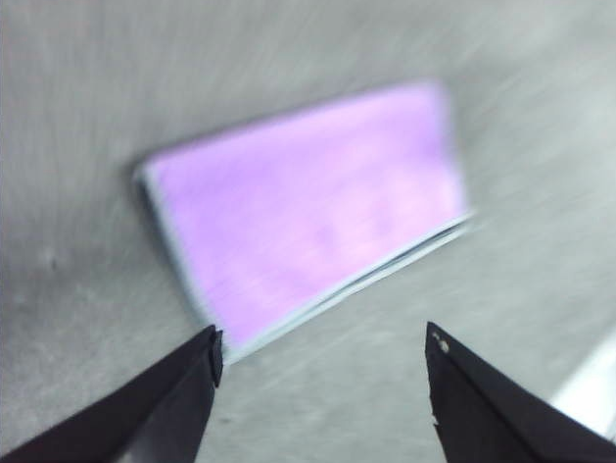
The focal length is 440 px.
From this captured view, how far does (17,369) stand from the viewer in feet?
0.696

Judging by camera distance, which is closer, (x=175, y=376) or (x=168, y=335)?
(x=175, y=376)

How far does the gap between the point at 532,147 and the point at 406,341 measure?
25.4 centimetres

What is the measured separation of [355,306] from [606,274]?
0.318 m

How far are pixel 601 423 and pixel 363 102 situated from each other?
36.8 cm

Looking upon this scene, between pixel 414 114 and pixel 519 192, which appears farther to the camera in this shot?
pixel 519 192

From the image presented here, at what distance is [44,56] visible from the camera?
24.4 cm

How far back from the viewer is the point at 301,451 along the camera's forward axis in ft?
0.880

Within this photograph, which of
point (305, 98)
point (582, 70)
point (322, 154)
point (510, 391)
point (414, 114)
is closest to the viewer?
point (510, 391)

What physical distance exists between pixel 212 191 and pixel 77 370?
11.2 centimetres

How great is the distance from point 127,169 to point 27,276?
0.241 ft

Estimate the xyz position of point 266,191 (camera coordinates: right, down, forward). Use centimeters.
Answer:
(-2.5, -2.4, 27.4)

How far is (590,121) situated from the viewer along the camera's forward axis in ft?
1.653

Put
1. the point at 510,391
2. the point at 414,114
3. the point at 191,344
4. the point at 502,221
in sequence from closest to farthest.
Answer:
1. the point at 510,391
2. the point at 191,344
3. the point at 414,114
4. the point at 502,221

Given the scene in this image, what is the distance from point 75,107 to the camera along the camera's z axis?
9.70 inches

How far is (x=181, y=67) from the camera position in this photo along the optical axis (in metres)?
0.279

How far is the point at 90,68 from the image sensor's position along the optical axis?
254 mm

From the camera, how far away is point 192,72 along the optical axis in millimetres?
282

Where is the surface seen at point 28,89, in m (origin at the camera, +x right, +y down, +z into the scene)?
(-0.145, -0.074, 0.237)

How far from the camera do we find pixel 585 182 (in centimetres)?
47.4

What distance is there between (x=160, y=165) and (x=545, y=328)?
35.2 centimetres

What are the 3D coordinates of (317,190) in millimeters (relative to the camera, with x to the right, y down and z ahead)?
(7, -27, 295)

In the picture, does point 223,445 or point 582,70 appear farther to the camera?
point 582,70
